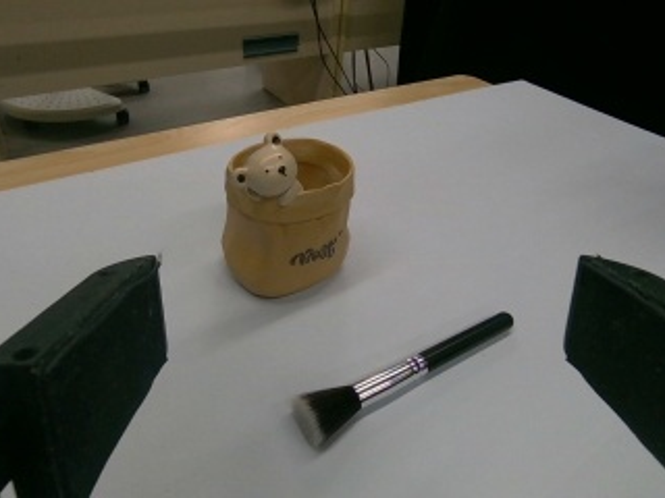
Prompt: the depth at the spot at (117, 314)? Roughly is fine.
Response: 3 inches

Prompt: Distance from camera to the spot at (520, 420): does it exceed 20 inches? Yes or no?
Response: no

Prompt: Of the two, the spot at (335, 148) and the thick black make-up brush @ (397, 376), which is closest to the camera?
Response: the thick black make-up brush @ (397, 376)

Prompt: How far into the scene is the spot at (522, 418), counting from the camera? Roughly is fine.
Response: 9 inches

Prompt: how much deeper in the frame is the spot at (431, 75) than the spot at (325, 343)
Roughly is fine.
Response: 50 inches

Prompt: what depth is the spot at (163, 160) at
Roughly is fine.
Response: 16 inches

Prompt: how far is it the thick black make-up brush @ (397, 376) to the spot at (325, 343)
Roughly is fine.
Response: 2 inches

